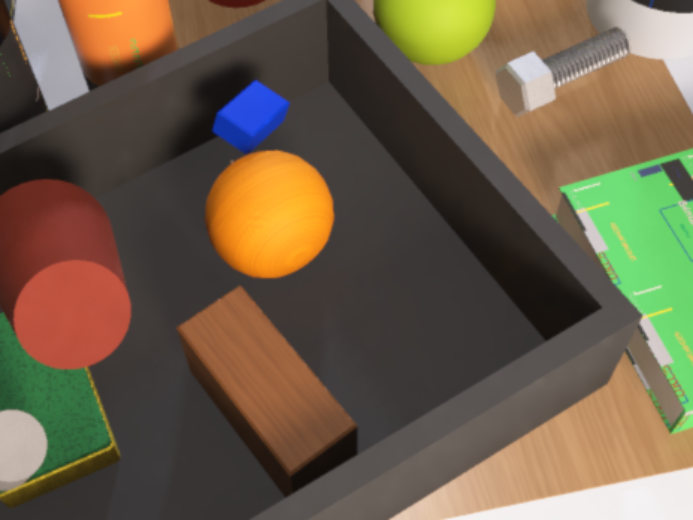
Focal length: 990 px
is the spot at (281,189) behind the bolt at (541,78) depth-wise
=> nope
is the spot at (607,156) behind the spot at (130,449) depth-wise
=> yep
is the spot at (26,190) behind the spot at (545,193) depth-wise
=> nope
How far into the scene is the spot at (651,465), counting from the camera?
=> ~49.9 cm
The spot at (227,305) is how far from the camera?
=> ~48.0 cm
